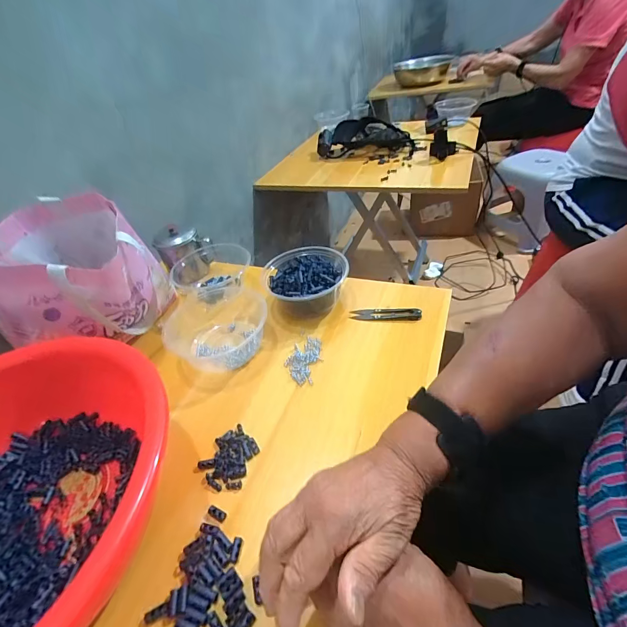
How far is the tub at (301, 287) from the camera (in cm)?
53.2
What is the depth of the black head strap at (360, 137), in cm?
107.8
